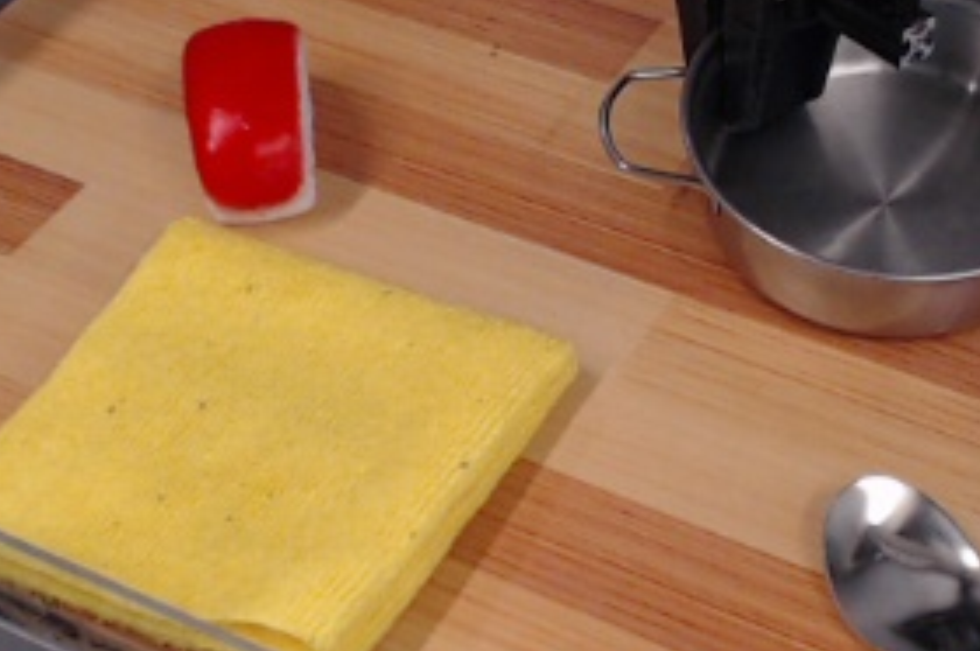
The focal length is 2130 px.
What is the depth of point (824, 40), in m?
0.506
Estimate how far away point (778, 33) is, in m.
0.482
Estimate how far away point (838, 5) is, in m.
0.473
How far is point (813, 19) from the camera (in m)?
0.487
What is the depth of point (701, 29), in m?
0.505
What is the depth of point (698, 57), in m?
0.510
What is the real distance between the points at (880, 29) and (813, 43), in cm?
4.4
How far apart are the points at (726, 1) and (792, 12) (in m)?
0.029
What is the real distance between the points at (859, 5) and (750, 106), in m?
0.045
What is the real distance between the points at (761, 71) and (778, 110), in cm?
2.2
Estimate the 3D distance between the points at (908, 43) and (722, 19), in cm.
6.0
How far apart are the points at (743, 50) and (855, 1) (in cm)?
3.5
